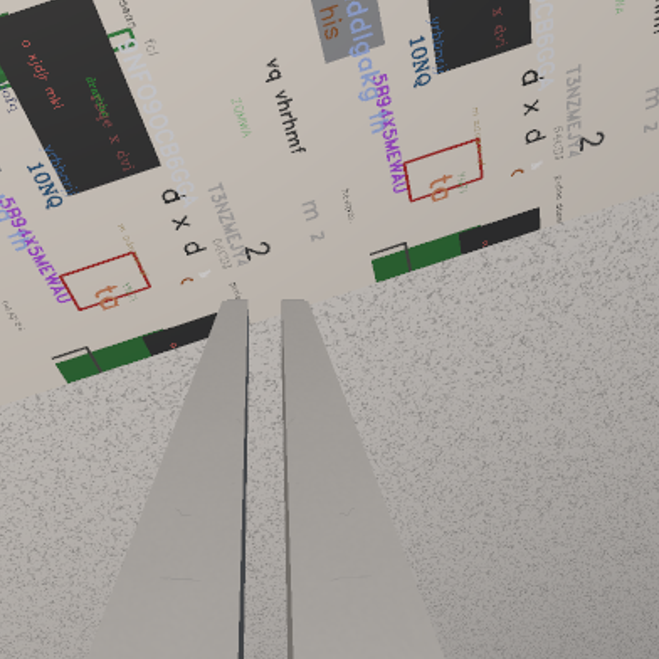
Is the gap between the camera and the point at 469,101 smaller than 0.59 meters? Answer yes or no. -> Yes
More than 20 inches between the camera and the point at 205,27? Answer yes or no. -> No
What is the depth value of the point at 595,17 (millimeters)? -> Looks like 244 millimeters.
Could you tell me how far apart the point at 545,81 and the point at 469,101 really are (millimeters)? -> It's about 25 millimeters.
